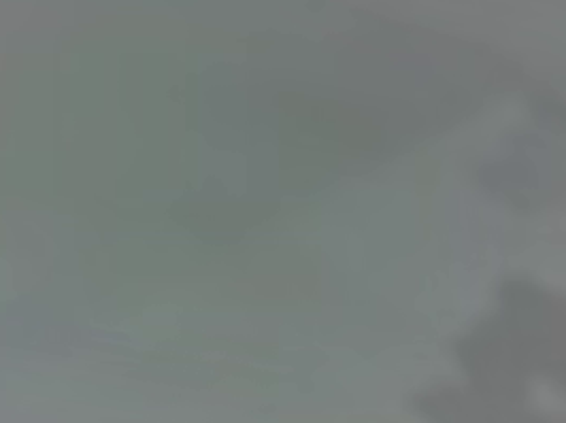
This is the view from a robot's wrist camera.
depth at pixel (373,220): 44.4 cm
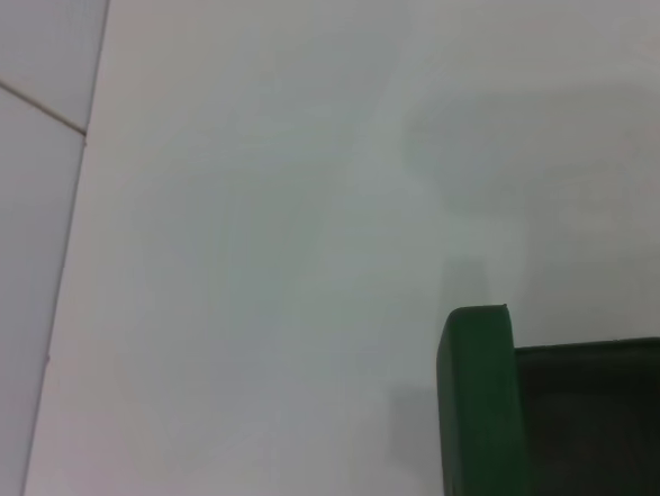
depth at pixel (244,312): 33.7 cm
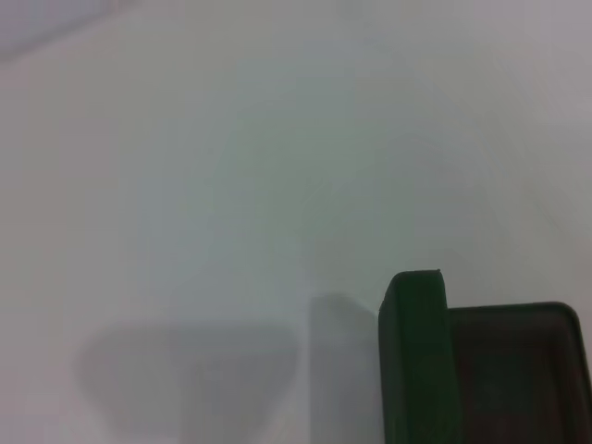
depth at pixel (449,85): 34.9 cm
